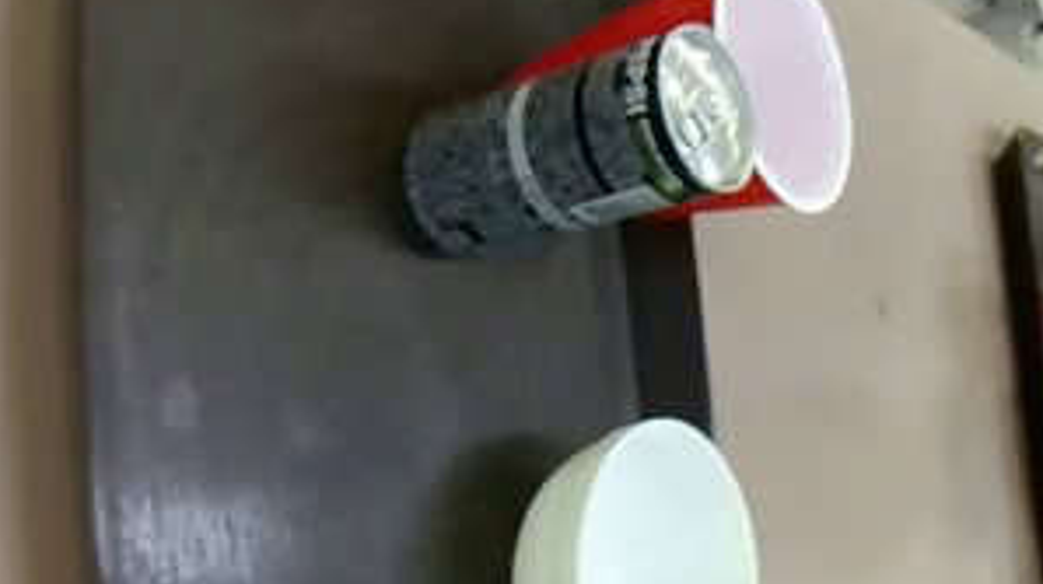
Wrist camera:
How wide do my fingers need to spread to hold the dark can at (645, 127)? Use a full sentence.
From the image, the width of the dark can at (645, 127) is estimated at 5.0 centimeters.

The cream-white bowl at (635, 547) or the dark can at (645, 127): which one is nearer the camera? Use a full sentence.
Depth-wise, of the cream-white bowl at (635, 547) and the dark can at (645, 127), the nearer is the dark can.

